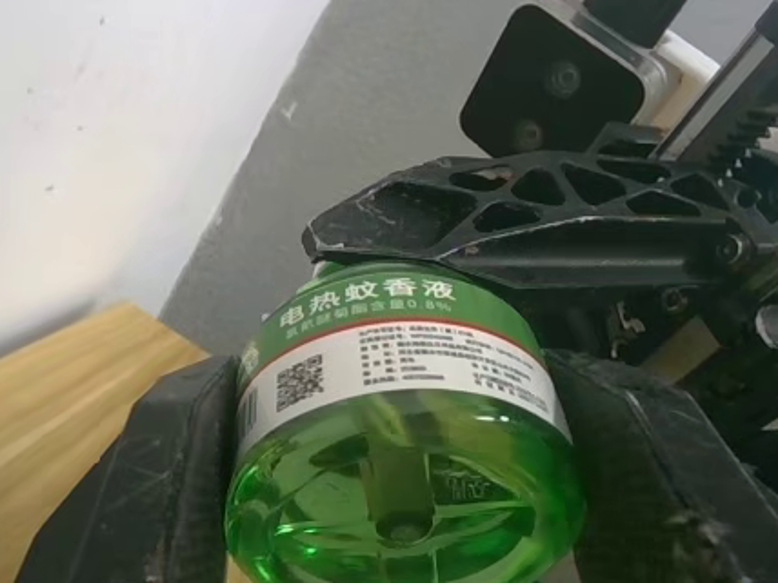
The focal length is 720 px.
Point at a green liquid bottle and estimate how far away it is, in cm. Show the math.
Pixel: (408, 489)
Edge pixels: (239, 441), (569, 441)
Apparent span = 569 - 239 = 330 px
Real span: about 3.7 cm
Depth = focal length * real span / apparent span = 720 * 3.7 / 330 = 8.1 cm
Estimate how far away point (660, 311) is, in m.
0.128
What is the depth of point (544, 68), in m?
0.166
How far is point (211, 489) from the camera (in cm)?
7.7
